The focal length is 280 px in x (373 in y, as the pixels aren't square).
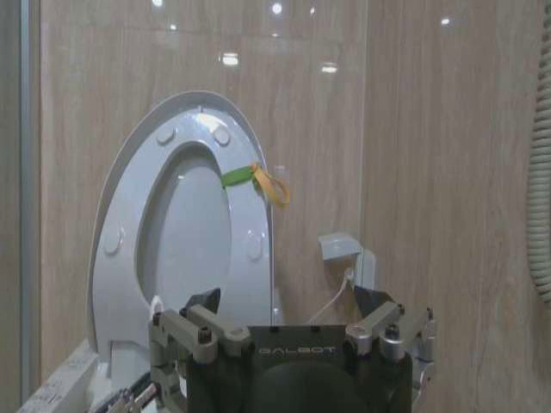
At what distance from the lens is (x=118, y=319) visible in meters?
0.59

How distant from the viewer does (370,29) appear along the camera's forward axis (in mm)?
912

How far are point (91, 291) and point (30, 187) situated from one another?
59.2cm

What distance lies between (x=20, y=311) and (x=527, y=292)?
1317 millimetres

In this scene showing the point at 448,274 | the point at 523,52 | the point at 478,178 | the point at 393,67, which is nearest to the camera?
the point at 523,52

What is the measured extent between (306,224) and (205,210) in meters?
0.42

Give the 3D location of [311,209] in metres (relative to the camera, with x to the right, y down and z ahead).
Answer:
(0.114, -0.008, 0.974)

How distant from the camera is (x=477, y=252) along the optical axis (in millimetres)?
420

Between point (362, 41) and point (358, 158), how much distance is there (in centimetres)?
29.9

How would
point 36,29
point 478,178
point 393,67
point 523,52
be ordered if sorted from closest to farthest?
point 523,52, point 478,178, point 393,67, point 36,29

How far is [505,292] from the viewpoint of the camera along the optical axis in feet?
1.21

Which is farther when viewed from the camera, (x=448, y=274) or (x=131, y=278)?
(x=131, y=278)

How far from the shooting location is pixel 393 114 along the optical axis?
73.0 cm

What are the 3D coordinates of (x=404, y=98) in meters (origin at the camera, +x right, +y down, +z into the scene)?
(0.305, -0.208, 0.672)

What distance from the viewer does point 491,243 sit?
395mm

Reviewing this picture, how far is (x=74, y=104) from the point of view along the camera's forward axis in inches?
36.74

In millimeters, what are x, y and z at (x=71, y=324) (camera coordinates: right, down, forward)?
(-705, 288, 938)

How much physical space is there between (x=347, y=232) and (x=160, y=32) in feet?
2.66

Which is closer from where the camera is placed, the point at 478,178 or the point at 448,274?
the point at 478,178

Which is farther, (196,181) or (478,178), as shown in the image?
(196,181)

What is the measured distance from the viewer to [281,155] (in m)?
0.96

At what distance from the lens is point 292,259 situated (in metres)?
0.98

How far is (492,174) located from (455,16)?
23.7cm
